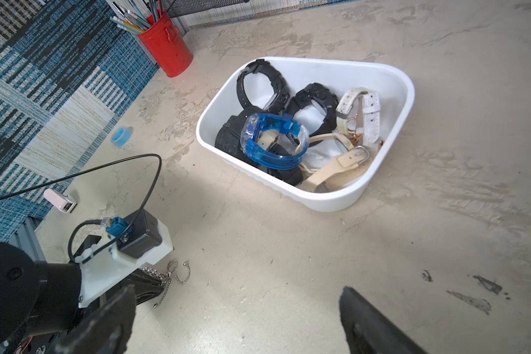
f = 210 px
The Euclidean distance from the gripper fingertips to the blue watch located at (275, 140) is 20.4 centimetres.
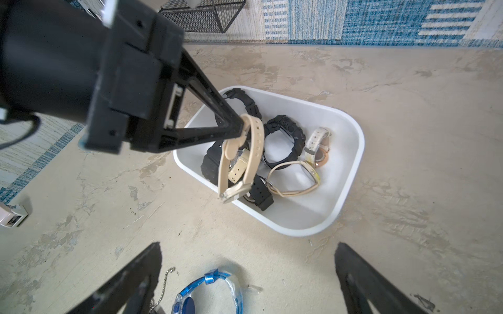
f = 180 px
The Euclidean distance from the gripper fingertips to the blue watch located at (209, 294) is 17.9 centimetres.
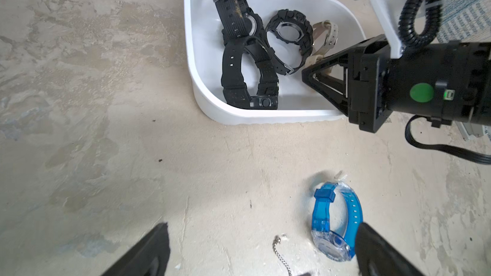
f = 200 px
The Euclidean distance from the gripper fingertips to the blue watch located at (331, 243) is 14.3 centimetres.
